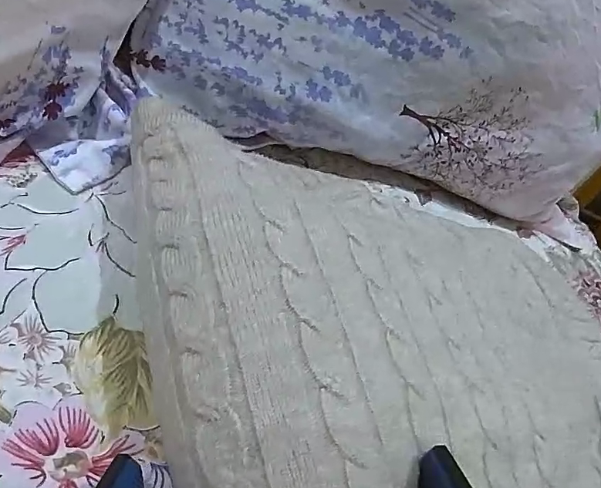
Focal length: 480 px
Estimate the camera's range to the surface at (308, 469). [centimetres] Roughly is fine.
About 10 cm
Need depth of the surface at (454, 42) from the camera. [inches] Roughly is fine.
About 10 in
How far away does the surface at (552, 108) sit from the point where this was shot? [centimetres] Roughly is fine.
About 29 cm
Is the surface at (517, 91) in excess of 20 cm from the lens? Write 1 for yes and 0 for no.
1
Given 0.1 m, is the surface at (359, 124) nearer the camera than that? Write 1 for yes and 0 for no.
0
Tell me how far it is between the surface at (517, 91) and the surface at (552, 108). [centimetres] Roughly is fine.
About 4 cm
